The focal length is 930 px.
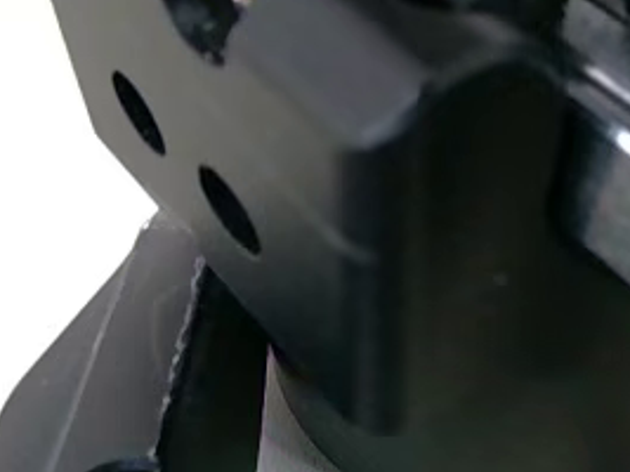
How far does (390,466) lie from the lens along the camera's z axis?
0.081m

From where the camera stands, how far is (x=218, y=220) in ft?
0.204

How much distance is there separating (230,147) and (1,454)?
2.5 cm

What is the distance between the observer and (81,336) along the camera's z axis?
0.070 m

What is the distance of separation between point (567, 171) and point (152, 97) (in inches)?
1.05

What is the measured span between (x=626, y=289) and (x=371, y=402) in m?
0.018

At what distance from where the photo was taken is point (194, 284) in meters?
0.071

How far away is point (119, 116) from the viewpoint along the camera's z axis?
2.62 inches

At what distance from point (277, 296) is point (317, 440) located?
34 millimetres

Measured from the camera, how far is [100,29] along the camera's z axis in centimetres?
6.2

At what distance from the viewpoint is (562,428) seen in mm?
72

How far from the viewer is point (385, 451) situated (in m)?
0.078

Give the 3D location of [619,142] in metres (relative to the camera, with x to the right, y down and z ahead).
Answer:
(0.016, -0.005, 0.049)

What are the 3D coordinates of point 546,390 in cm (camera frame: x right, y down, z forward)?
(1.6, 1.1, 6.7)

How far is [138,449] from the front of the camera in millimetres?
62

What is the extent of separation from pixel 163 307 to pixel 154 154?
0.038 ft

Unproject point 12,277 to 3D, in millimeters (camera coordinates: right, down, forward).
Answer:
(-32, 4, 104)
